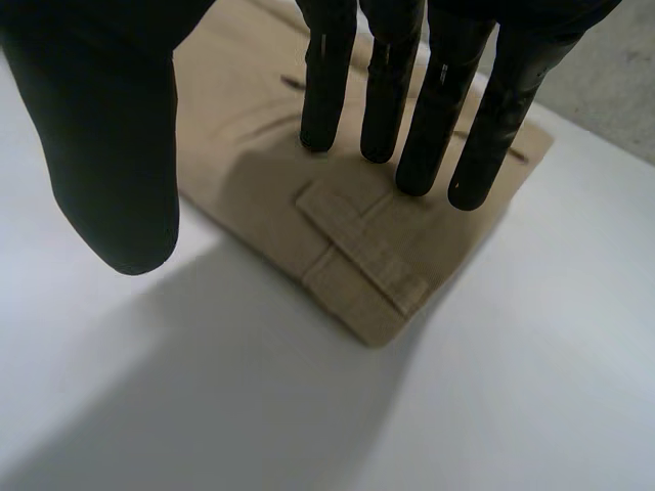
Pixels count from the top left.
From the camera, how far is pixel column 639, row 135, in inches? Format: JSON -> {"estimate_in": 22.8}
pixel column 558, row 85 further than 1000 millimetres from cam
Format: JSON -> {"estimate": false}
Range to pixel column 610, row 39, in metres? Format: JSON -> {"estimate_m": 0.547}
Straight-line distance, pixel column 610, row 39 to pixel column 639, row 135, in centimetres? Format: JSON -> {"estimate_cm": 14.3}
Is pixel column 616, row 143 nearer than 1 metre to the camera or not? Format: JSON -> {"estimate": true}
